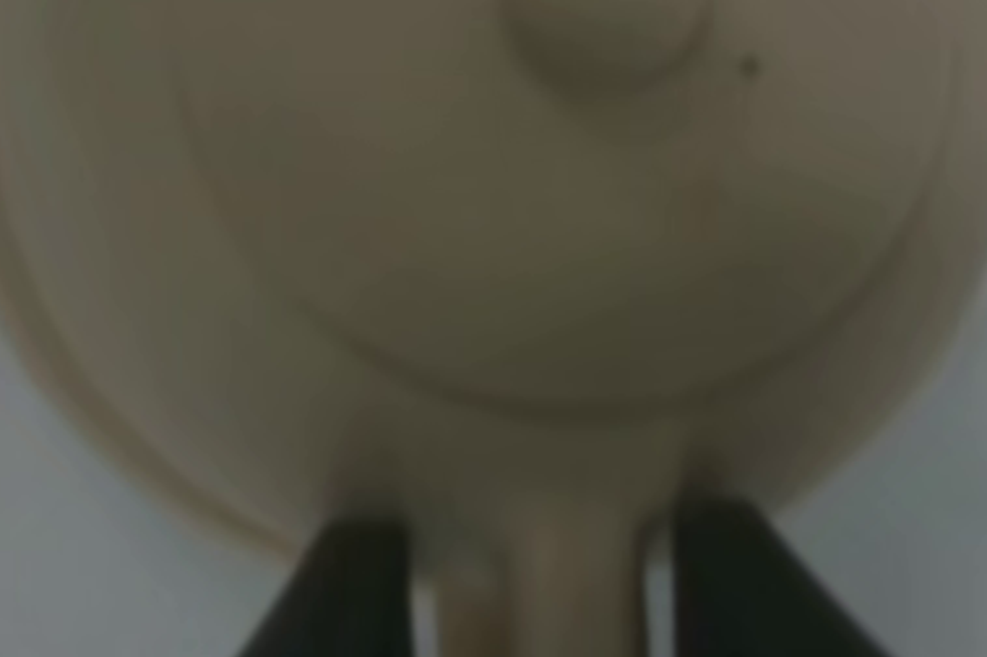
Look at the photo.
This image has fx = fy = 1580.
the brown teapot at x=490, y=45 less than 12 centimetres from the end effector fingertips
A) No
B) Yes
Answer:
B) Yes
